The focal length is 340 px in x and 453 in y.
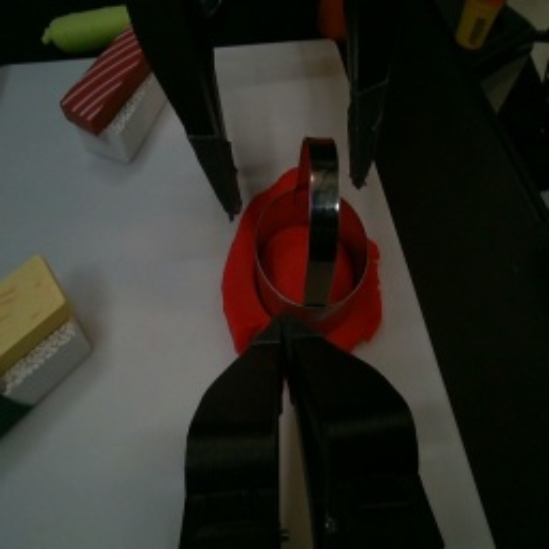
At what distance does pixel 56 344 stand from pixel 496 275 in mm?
247

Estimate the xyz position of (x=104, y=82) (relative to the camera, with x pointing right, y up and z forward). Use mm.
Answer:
(-105, 89, 204)

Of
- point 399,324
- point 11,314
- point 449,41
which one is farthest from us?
point 449,41

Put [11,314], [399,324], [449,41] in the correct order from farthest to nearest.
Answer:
[449,41]
[399,324]
[11,314]

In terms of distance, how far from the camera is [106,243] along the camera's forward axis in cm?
20.7

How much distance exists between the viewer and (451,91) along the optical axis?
276mm

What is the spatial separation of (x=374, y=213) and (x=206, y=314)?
0.118 meters

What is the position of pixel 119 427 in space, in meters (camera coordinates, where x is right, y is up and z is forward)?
(-0.078, -0.056, 0.166)

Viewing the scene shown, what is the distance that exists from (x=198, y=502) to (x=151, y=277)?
146mm

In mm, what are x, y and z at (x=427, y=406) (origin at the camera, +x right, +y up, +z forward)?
(79, -51, 174)

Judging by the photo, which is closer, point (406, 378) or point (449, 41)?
point (406, 378)

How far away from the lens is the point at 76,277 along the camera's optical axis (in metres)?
0.197

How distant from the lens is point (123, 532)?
149 mm

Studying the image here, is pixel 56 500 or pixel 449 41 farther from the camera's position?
pixel 449 41

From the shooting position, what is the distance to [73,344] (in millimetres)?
159

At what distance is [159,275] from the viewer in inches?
7.84

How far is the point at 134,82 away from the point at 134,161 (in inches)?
1.54

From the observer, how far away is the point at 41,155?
0.762 ft

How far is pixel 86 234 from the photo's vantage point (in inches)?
8.21

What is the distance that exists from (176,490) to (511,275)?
0.712ft

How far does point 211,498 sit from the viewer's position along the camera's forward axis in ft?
0.228
